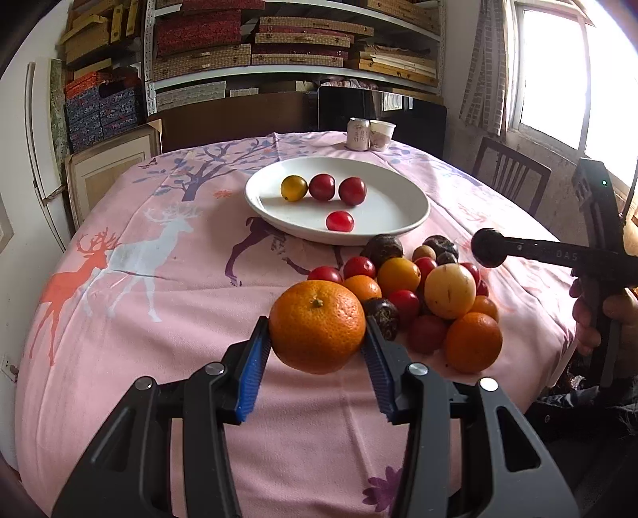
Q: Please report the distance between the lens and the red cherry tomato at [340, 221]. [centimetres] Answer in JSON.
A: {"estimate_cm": 26.7}
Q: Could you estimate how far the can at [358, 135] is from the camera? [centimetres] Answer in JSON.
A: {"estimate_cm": 59.8}
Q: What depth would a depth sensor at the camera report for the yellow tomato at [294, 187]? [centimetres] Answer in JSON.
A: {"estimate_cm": 32.4}
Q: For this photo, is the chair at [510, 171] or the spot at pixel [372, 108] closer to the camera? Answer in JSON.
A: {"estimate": "chair at [510, 171]"}
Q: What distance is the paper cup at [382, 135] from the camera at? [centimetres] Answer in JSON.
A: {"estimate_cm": 59.9}
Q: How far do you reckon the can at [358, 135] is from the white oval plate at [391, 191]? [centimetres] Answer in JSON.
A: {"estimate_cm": 31.8}
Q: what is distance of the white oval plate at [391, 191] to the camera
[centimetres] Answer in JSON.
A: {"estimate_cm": 37.7}
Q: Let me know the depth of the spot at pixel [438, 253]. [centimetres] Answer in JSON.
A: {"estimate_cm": 25.1}
